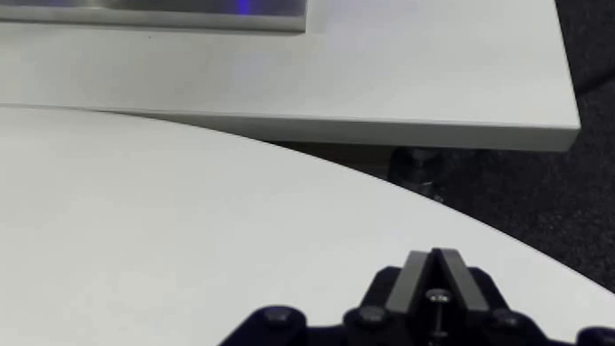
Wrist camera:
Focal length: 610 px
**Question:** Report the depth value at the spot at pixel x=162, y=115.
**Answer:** around 0.389 m

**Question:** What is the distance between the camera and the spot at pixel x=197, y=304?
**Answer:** around 0.311 m

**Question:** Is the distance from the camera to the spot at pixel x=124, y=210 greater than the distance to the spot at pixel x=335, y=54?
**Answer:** nope

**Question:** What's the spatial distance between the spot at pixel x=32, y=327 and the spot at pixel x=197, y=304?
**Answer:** around 0.085 m

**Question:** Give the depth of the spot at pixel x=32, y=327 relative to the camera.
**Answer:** around 0.304 m

